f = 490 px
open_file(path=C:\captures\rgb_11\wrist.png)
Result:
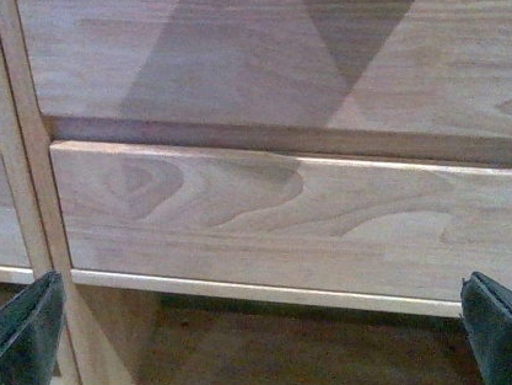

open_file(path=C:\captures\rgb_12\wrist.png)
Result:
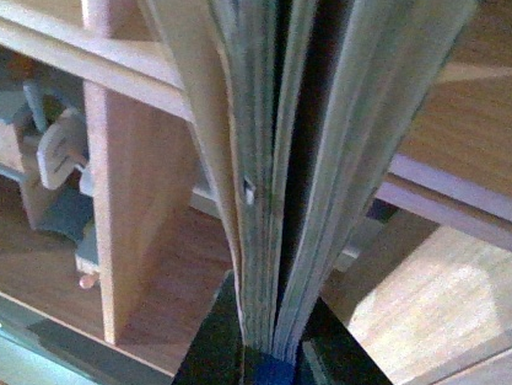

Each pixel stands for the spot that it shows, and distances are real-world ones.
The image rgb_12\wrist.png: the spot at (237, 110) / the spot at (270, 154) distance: 0.008 metres
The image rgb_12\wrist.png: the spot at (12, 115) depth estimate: 0.460 metres
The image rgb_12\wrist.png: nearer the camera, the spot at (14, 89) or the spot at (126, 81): the spot at (126, 81)
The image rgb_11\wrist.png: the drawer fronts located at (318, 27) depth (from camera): 0.322 metres
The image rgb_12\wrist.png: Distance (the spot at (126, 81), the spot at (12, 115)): 0.254 metres
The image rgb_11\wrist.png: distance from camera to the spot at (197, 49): 0.335 metres
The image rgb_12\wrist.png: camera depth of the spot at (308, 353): 0.077 metres
